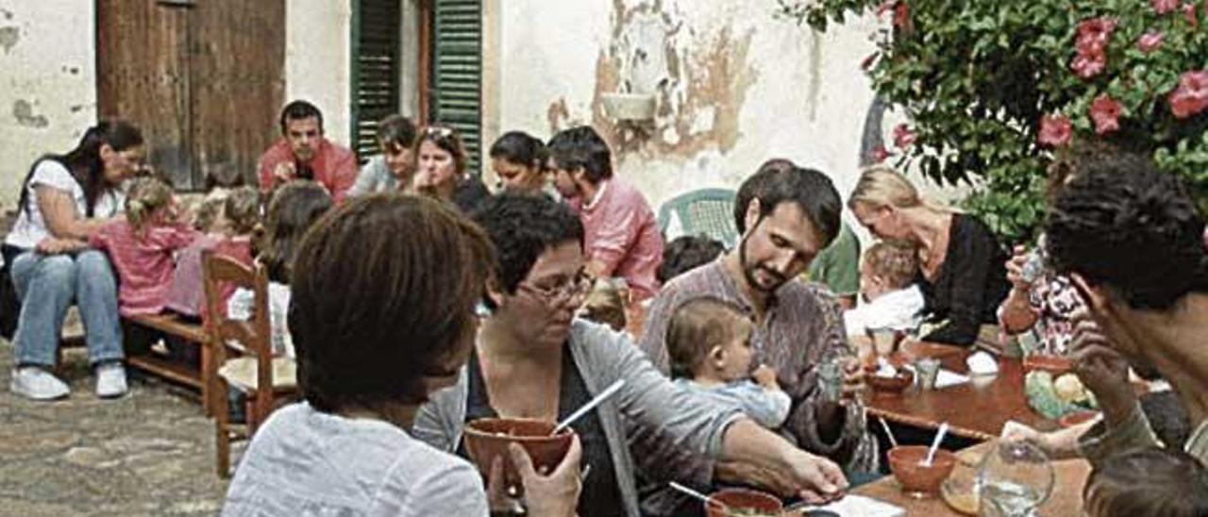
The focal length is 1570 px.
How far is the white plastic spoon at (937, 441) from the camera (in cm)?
284.0
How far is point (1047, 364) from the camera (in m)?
4.102
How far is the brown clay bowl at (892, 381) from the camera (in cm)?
395.7
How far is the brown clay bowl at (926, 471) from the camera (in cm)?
279.4
